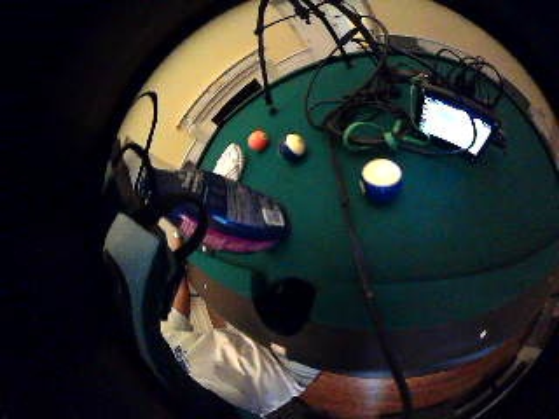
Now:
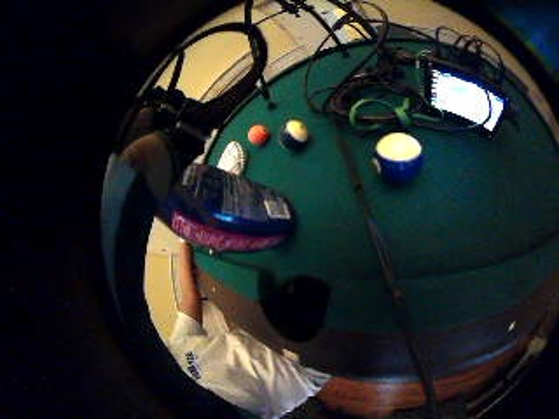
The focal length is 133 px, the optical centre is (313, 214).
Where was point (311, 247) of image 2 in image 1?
[301, 252]
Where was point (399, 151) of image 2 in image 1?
[381, 176]
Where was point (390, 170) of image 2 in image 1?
[373, 192]
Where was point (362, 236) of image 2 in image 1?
[346, 246]
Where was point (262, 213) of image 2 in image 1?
[260, 221]
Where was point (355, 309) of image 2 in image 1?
[335, 307]
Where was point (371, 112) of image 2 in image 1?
[362, 135]
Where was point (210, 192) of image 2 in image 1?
[216, 200]
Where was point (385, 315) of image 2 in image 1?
[360, 313]
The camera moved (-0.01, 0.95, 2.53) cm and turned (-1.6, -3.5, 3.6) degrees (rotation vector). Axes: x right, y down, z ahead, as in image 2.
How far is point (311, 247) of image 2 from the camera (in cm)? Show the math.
Match in image 1: (301, 252)
Lens distortion: small
Corrected for the turn = (301, 252) rotated by (1.6, 3.5, -3.6) degrees = (311, 248)
Disparity in y = 248 - 247 = 1 px, too small to triangulate
Depth by eye ~ 19.3 cm
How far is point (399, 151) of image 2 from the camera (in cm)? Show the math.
Match in image 1: (381, 176)
Lens distortion: too large to triangulate
Depth by eye ~ 10.3 cm
